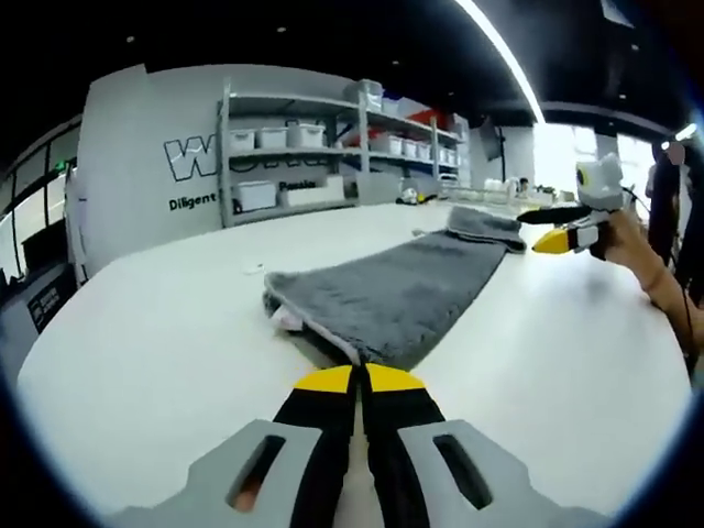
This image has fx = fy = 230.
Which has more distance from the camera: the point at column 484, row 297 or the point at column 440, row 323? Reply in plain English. Between the point at column 440, row 323 and the point at column 484, row 297, the greater distance from the camera belongs to the point at column 484, row 297.
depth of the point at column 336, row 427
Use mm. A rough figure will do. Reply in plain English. In camera coordinates, the point at column 336, row 427 has a depth of 67mm.
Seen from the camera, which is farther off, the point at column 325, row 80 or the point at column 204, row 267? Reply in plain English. Of the pair the point at column 325, row 80 and the point at column 204, row 267, the one farther out is the point at column 325, row 80.
